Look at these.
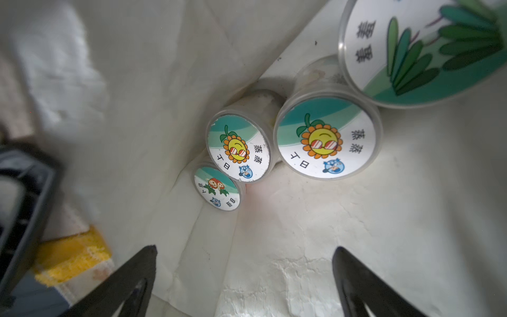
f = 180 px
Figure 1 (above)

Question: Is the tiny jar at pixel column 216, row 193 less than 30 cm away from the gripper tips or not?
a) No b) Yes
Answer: b)

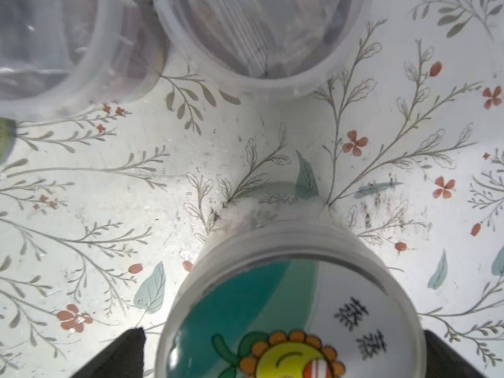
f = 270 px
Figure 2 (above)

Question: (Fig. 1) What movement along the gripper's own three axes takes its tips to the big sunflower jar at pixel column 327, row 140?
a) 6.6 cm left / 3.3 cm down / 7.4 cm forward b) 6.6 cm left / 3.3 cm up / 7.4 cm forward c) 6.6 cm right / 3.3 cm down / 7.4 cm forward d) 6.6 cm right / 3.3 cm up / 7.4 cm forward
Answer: d)

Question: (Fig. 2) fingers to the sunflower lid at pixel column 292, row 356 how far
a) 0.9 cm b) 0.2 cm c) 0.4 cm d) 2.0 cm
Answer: d)

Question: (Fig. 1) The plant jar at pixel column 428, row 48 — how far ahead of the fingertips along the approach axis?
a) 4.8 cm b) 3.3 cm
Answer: a)

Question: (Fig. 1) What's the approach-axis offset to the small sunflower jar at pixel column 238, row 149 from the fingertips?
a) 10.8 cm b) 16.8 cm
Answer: a)

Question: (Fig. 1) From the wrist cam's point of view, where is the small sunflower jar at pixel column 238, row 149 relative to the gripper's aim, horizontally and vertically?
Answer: 1.0 cm left / 1.0 cm up

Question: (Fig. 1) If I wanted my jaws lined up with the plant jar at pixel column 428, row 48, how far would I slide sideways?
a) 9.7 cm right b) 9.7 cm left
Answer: a)

